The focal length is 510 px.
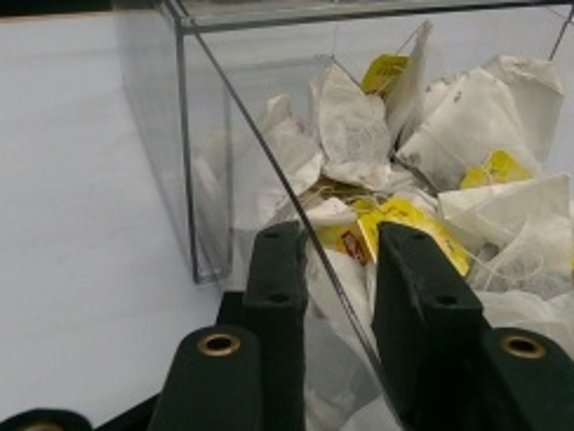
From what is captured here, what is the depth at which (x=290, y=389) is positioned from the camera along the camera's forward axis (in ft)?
0.255

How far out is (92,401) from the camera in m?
0.178

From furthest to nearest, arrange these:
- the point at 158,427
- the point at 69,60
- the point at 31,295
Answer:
the point at 69,60 → the point at 31,295 → the point at 158,427

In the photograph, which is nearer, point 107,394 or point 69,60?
point 107,394

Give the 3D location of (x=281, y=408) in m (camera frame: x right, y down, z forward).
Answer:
(-0.001, 0.030, 0.077)

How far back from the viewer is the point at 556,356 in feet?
0.218

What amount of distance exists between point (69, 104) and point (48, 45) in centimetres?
8.9

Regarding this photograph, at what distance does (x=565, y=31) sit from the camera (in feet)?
0.686

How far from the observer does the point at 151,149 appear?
0.269 metres

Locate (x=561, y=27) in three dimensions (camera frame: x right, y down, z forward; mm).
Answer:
(109, -75, 204)

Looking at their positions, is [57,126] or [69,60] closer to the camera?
[57,126]

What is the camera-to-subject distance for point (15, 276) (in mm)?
217

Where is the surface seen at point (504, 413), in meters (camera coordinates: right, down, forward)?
(0.027, 0.024, 0.061)

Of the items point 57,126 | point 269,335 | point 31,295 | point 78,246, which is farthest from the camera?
point 57,126

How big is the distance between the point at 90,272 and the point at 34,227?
0.042m

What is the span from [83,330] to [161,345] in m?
0.031

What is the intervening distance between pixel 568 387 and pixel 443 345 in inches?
0.71

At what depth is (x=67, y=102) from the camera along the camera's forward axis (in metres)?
0.322

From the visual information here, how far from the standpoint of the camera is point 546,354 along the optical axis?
0.067m

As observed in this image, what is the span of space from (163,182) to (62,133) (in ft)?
0.281

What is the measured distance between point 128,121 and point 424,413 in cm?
27.7

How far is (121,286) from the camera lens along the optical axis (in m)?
0.218

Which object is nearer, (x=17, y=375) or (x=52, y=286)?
(x=17, y=375)
